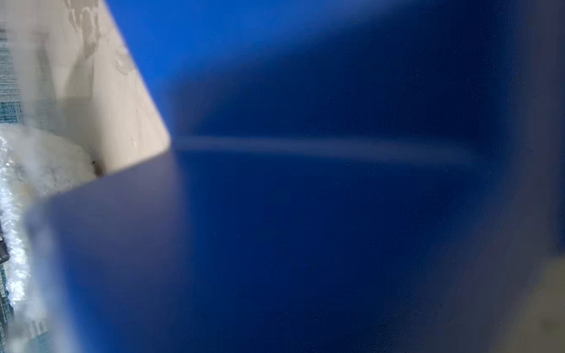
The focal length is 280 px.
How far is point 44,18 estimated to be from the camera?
28.8cm

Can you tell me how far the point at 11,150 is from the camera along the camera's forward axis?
17.4 cm

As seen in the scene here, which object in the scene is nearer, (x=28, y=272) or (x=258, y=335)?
(x=258, y=335)

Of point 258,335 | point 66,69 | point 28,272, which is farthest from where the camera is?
point 66,69

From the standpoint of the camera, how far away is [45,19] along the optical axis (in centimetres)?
28.5

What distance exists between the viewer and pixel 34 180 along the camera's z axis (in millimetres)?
184

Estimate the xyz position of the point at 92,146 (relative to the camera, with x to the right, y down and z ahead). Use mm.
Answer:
(-180, -26, 252)

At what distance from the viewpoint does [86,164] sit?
23.3 centimetres

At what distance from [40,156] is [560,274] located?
0.865 ft

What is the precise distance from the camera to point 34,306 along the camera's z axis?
7.20 inches

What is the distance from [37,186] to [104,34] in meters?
0.110

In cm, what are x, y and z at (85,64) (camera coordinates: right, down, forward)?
(-16.5, -8.8, 21.8)

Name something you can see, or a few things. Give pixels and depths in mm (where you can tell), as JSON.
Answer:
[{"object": "blue tape dispenser", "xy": [296, 169]}, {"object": "blurred translucent strip", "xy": [23, 151], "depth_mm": 180}]

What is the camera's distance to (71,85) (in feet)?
0.855

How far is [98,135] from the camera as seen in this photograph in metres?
0.229

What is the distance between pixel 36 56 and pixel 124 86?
1.076 ft
